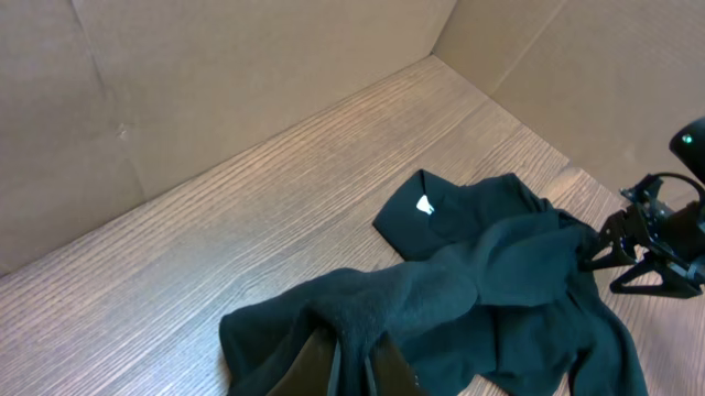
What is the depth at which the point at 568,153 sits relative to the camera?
2.432ft

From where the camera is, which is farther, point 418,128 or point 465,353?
point 418,128

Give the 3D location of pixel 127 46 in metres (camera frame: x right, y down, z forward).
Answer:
(-0.184, -0.124, 0.286)

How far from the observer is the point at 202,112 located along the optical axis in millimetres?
409

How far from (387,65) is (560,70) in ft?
1.072

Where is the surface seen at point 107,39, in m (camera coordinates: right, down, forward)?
(-0.188, -0.122, 0.270)

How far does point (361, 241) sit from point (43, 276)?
36.7 centimetres

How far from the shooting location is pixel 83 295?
379 millimetres

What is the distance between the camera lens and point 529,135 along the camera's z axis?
29.74 inches

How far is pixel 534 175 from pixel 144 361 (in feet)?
2.239

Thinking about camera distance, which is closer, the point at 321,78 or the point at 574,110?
the point at 321,78

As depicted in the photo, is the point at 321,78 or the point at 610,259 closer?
the point at 610,259

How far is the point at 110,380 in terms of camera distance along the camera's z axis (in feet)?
1.137

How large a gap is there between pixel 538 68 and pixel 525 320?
49.2 cm

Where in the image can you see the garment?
(441,297)

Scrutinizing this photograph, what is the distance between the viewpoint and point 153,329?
38.0cm

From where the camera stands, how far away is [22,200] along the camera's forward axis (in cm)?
31.9

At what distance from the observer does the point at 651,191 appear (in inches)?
17.35
